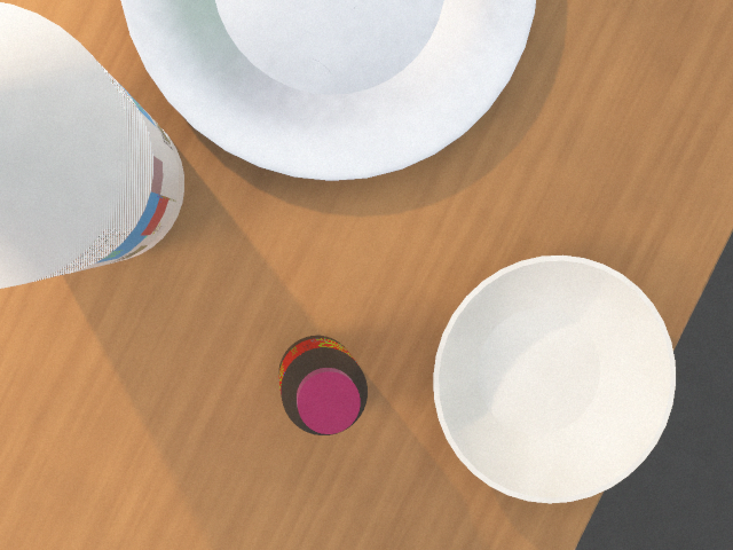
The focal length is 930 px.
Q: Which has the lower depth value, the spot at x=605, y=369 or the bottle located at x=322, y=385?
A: the bottle located at x=322, y=385
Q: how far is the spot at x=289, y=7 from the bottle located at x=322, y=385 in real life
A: 8.5 inches
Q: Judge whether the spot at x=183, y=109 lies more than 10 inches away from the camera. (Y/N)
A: Y
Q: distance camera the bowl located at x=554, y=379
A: 21.4 inches
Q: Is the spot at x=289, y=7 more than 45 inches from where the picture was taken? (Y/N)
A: N
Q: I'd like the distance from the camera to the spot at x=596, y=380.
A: 21.5 inches
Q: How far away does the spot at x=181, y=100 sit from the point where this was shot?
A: 19.5 inches
